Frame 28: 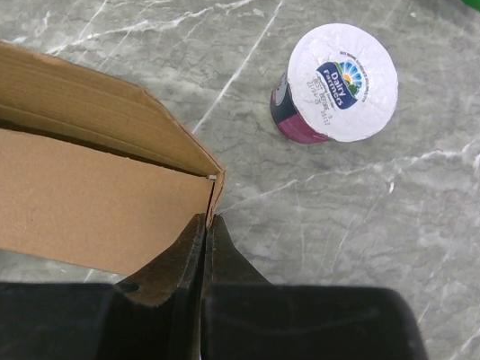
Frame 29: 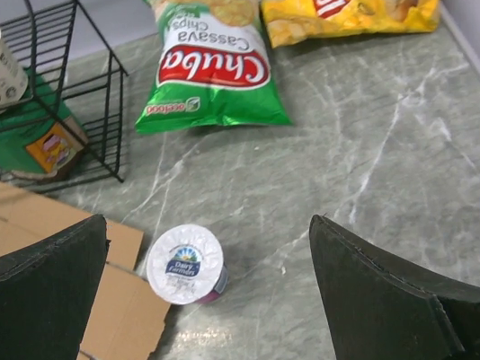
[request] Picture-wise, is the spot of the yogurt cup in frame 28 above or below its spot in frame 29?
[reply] above
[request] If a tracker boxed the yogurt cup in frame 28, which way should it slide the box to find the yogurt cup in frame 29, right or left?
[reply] left
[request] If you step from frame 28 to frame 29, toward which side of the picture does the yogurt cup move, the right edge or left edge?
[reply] left edge
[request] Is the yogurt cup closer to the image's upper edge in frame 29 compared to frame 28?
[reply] no
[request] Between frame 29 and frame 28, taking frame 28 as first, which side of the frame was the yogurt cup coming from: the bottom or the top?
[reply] the top
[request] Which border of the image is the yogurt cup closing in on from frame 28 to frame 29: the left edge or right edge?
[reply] left edge
